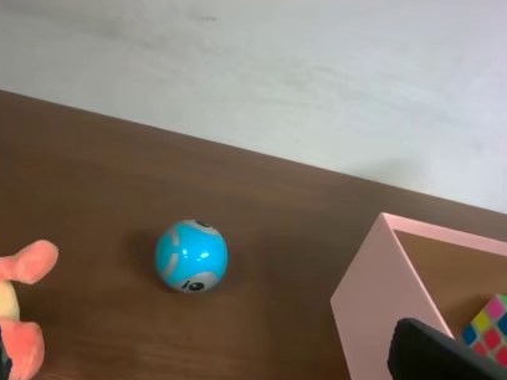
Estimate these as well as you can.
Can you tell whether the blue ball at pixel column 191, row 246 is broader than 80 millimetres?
no
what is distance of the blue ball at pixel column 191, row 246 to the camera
311 millimetres
